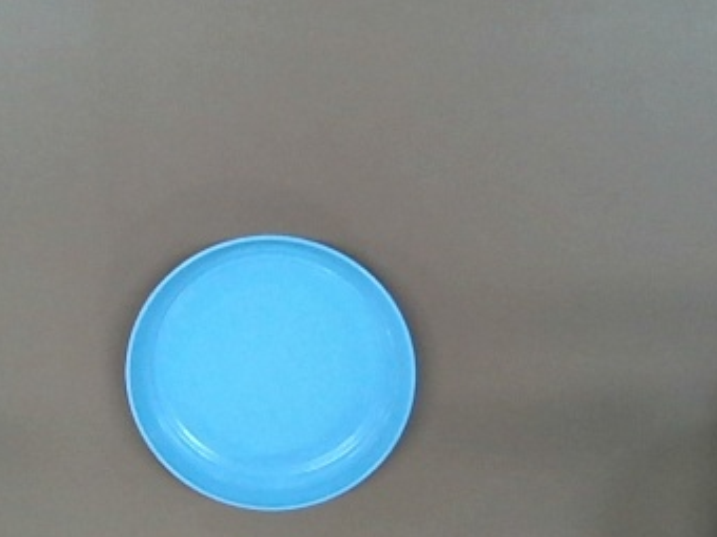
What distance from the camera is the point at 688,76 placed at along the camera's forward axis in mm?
563

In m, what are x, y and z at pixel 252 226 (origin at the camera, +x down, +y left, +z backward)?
(-0.029, 0.074, -0.559)

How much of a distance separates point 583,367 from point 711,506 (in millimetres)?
152

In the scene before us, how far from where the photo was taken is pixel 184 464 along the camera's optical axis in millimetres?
578

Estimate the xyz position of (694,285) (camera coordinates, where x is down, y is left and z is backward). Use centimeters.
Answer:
(1.3, -23.1, -59.3)

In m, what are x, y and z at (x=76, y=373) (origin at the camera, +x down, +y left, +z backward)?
(0.076, 0.204, -0.570)

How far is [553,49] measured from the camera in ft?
1.812

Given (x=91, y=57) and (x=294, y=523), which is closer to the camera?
(x=91, y=57)

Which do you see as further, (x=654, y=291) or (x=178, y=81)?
(x=654, y=291)

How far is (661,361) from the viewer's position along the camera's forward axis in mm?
603

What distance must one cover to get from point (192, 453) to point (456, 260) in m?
0.234

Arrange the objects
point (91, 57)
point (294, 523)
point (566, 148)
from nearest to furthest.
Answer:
1. point (91, 57)
2. point (566, 148)
3. point (294, 523)

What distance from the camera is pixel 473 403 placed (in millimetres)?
599

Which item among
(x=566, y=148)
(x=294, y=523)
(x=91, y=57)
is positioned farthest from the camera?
(x=294, y=523)

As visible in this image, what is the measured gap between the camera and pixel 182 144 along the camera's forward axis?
54.4 centimetres

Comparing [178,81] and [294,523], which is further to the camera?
[294,523]

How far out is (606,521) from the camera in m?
0.627

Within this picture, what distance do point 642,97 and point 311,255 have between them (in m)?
0.241

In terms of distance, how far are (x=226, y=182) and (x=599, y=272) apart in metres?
0.264

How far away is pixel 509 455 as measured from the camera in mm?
610

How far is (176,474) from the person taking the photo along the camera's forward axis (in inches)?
22.55

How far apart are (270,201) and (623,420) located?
11.80 inches

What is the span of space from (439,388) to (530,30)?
250mm
